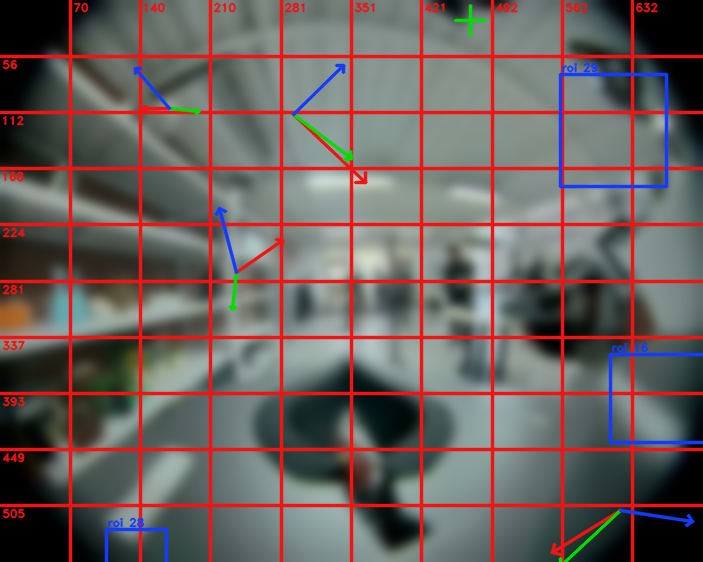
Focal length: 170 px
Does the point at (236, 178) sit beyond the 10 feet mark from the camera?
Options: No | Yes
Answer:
No
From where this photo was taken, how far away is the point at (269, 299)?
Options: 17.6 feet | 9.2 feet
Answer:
9.2 feet
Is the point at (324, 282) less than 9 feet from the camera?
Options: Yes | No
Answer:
No
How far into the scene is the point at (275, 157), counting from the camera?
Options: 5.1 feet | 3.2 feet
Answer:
5.1 feet
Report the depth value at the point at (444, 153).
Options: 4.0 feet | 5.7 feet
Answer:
5.7 feet
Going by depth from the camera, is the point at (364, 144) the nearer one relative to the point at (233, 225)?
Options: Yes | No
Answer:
No
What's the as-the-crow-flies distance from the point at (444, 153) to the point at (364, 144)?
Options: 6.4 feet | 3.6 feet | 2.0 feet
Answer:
3.6 feet
